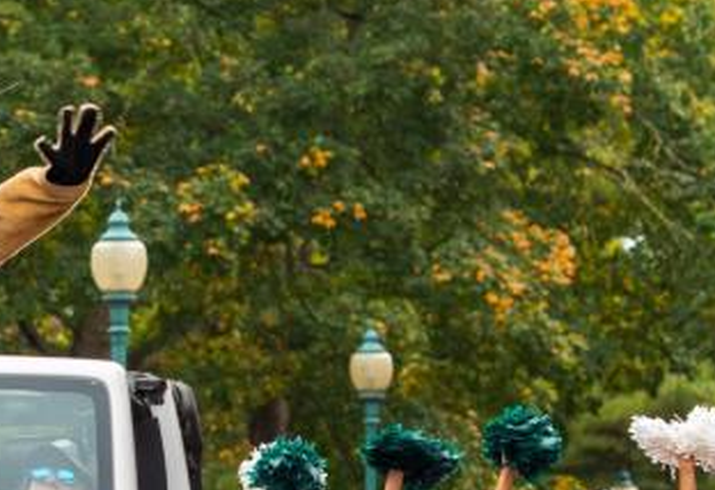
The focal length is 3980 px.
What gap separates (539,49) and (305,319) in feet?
10.1

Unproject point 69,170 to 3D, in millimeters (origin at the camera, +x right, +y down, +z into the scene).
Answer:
(-1052, -272, 14587)

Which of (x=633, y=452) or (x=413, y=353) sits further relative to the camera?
(x=633, y=452)

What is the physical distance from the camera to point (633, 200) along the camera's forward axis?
37.3 m

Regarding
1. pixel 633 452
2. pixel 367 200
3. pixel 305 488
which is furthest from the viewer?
pixel 633 452

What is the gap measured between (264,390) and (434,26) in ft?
13.4

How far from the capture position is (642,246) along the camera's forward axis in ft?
124

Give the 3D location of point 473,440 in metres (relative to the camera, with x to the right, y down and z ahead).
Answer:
(1.03, 1.75, 35.46)

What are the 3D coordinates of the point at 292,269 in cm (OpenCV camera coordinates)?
(-57, 21, 3462)

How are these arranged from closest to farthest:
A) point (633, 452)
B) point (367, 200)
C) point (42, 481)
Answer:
1. point (42, 481)
2. point (367, 200)
3. point (633, 452)

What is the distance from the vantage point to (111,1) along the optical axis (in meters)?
34.1

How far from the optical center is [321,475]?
16.5 m

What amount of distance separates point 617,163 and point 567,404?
92.7 inches

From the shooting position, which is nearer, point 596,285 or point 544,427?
point 544,427

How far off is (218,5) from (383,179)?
2.49 m

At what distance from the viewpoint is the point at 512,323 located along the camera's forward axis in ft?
110

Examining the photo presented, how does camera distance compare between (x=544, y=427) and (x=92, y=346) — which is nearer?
(x=544, y=427)

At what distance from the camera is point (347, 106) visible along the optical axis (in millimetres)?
33941

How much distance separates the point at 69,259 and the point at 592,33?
5.27 metres

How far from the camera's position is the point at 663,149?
122 ft

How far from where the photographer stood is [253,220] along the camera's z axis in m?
32.8

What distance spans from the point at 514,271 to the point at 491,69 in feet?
7.05

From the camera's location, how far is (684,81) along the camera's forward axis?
122 ft
